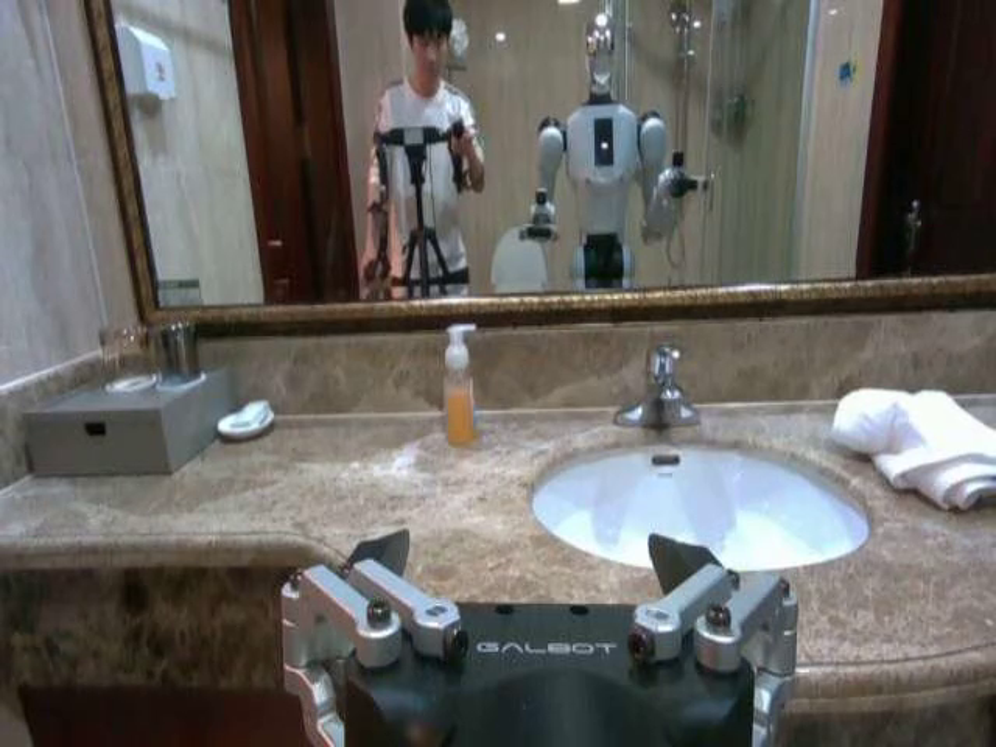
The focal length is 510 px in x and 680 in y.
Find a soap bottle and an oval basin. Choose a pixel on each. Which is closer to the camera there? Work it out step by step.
Soap bottle: at (458, 385), depth ≈ 88.2 cm
Oval basin: at (766, 514), depth ≈ 73.2 cm
Comparison: 73.2 < 88.2
Closer: oval basin
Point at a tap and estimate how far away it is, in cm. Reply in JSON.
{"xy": [665, 408], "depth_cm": 88.5}
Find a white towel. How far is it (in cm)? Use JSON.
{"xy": [928, 447], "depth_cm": 66.1}
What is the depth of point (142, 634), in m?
0.77
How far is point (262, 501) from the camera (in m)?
0.77
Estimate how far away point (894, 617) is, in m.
0.51
